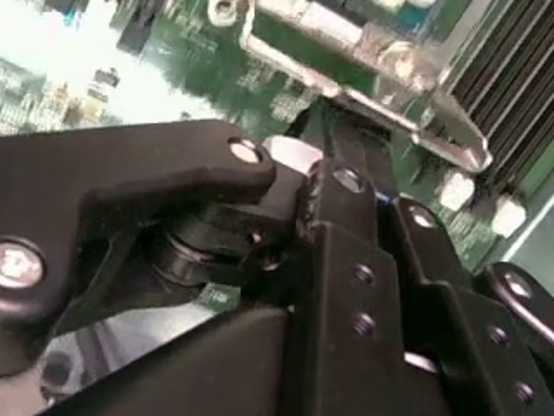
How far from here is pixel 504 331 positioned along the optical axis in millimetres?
97

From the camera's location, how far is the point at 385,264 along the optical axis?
0.323 feet

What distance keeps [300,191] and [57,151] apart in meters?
0.048

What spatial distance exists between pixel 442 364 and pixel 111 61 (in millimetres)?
141

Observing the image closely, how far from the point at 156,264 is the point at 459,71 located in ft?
0.424

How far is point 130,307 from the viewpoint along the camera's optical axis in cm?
10.3

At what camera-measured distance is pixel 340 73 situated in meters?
0.203

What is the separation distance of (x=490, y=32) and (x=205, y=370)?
0.518ft

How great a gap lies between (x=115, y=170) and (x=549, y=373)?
72 mm

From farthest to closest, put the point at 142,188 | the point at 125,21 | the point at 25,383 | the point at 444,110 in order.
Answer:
1. the point at 444,110
2. the point at 125,21
3. the point at 142,188
4. the point at 25,383

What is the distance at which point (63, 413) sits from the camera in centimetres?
6.4

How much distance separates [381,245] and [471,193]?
9.2 cm

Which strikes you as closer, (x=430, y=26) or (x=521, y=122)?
(x=430, y=26)

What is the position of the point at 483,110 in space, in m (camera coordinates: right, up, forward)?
(0.064, 0.030, 0.209)

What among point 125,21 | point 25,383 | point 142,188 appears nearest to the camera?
point 25,383

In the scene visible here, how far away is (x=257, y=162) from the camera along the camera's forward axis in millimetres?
115

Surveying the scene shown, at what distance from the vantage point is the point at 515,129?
21.4 centimetres

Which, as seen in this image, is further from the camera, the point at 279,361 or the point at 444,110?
the point at 444,110

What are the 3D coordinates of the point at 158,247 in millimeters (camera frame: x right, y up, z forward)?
(-19, -6, 109)

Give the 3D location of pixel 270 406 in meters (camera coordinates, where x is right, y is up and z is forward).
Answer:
(-0.001, -0.021, 0.075)

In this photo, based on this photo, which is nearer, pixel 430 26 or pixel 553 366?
pixel 553 366

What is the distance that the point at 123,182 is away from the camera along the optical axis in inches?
3.56

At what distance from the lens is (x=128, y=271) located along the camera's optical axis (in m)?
0.106
